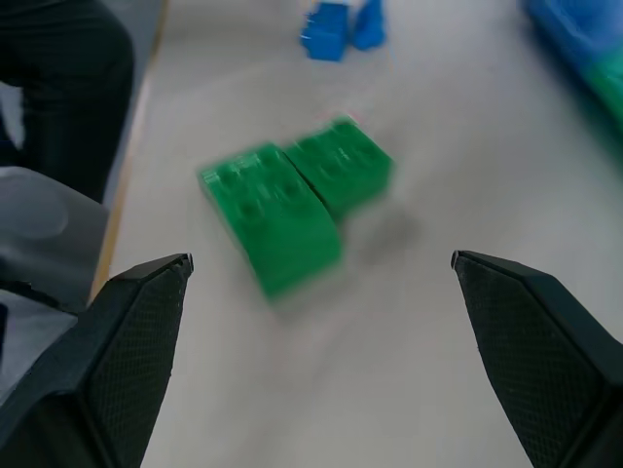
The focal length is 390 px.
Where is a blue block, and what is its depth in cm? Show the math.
Position in the image: (325, 31)
Edge pixels: (303, 29), (348, 33)
Size in pixels = √((348 - 303)² + (33 - 29)²) = 45 px
Real size ≈ 2.4 cm
Distance = focal length × real size / size in pixels = 390 × 2.4 / 45 = 20.8 cm
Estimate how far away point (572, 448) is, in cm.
6.1
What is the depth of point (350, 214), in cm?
15.9
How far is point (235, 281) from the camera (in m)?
0.145
